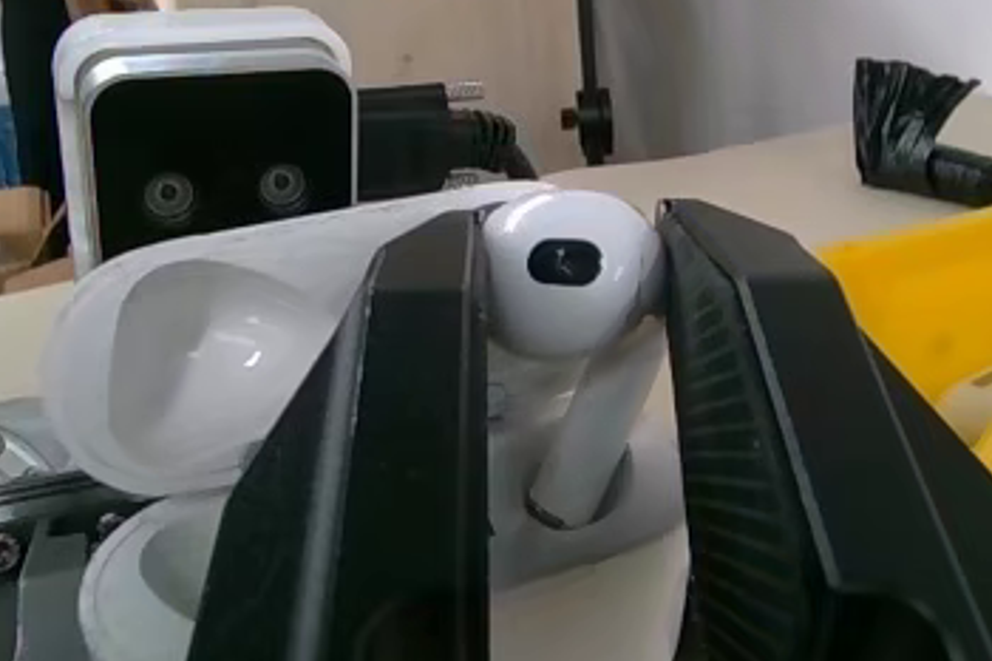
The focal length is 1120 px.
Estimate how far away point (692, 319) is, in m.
0.086
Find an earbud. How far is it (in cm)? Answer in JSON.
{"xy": [573, 259], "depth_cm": 9.5}
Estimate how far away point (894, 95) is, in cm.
72.2
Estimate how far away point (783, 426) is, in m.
0.066
